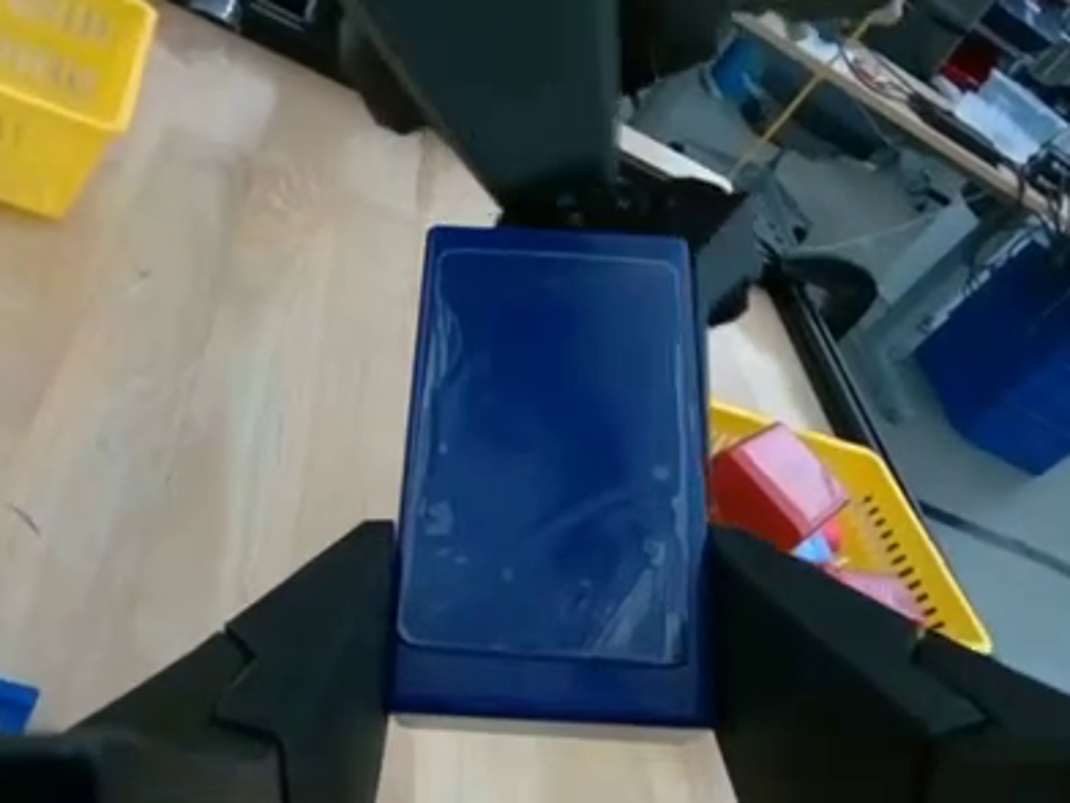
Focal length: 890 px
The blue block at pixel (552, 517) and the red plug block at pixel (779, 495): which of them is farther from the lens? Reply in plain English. Between the red plug block at pixel (779, 495) and the blue block at pixel (552, 517), the one that lies farther from the camera is the red plug block.
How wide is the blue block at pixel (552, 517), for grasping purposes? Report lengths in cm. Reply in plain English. The true width of the blue block at pixel (552, 517) is 3.3 cm.
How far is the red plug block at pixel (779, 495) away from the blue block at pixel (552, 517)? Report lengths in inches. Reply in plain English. The straight-line distance between the red plug block at pixel (779, 495) and the blue block at pixel (552, 517) is 10.5 in.
